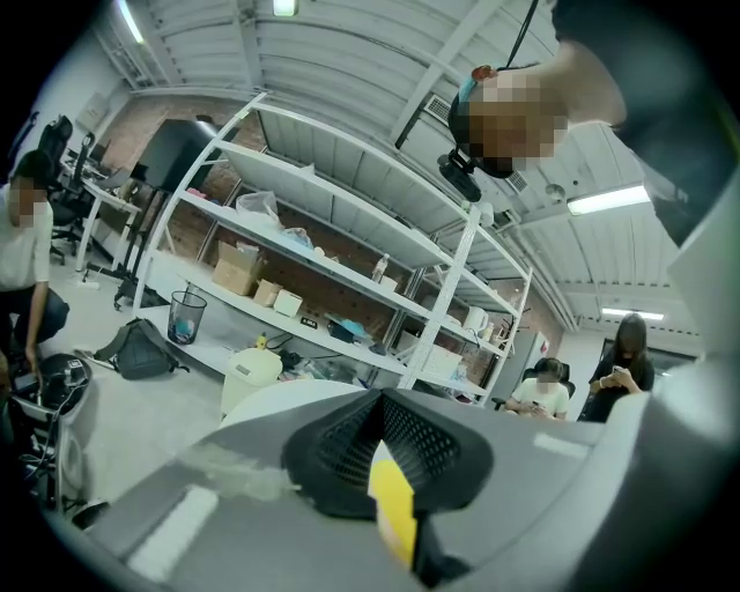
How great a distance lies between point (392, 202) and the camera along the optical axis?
1.483 metres

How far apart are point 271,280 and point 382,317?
3.545 ft

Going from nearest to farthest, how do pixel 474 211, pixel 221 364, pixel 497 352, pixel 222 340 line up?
1. pixel 221 364
2. pixel 222 340
3. pixel 474 211
4. pixel 497 352

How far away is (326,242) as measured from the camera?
59.41 inches

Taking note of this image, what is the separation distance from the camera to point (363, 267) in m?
1.618

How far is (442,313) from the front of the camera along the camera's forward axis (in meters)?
1.163

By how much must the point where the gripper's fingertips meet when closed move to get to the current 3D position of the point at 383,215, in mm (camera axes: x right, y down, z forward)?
(50, -563, 885)

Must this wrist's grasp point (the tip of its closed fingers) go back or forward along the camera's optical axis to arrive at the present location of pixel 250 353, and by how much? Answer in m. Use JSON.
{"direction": "forward", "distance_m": 0.644}

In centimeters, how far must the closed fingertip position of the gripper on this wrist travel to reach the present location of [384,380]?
170.3

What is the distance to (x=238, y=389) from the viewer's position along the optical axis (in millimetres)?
585

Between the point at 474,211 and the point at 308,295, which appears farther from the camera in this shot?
the point at 308,295

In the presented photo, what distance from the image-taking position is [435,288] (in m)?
1.806

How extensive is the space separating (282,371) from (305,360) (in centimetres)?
25.8

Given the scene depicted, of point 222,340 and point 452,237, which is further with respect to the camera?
point 452,237

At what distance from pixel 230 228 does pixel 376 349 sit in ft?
5.240

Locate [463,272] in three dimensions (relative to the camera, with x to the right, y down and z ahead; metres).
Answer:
(0.654, -0.201, 1.191)

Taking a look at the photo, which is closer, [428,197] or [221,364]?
[221,364]

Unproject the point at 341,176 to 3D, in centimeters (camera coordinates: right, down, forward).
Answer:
(-28.8, -111.1, 136.6)

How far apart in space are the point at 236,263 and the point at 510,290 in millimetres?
3141

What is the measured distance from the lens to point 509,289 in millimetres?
2209

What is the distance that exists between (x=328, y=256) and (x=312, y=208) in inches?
17.08

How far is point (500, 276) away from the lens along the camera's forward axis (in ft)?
5.666

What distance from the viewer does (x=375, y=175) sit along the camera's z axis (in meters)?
1.203

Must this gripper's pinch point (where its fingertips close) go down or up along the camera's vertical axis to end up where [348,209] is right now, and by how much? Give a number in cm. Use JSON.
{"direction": "up", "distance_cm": 66.9}

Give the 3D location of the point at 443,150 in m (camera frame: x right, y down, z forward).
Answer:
(0.662, -1.418, 1.297)

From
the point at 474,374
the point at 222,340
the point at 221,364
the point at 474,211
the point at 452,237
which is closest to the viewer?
the point at 221,364

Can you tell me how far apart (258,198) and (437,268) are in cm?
136.1
